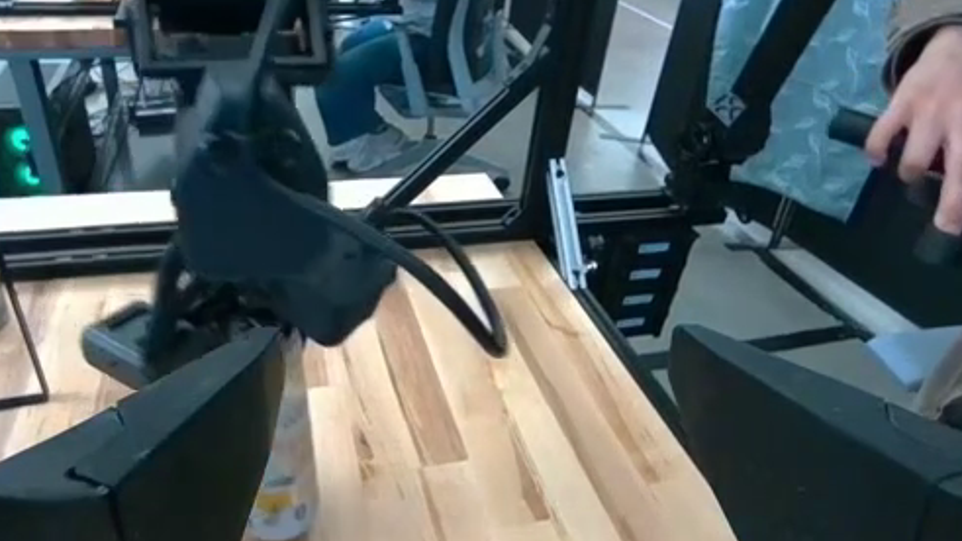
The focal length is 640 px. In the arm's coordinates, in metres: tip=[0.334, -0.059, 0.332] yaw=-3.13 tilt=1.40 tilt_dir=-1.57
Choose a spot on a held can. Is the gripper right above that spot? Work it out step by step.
Held can: at (287, 479)
Going straight down, the gripper lands: below the picture
Error right in the picture ~ -0.089 m
Error up in the picture ~ 0.199 m
Picture right, in the arm's axes = (cos(yaw), sin(yaw)) = (cos(-3.13), sin(-3.13)) = (-1.000, -0.012)
Picture up, in the arm's axes = (-sin(yaw), cos(yaw)) = (0.012, -1.000)
Move = error right * picture right + error up * picture up = -0.089 * (-1.000, -0.012) + 0.199 * (0.012, -1.000) = (0.091, -0.198) m
Goal = tip + move = (0.334, -0.059) + (0.091, -0.198) = (0.425, -0.257) m
Length of the move = sqrt(0.091**2 + (-0.198)**2) = 0.218 m
Lined up (within 0.02 m)? 0.218 >= 0.02, so no
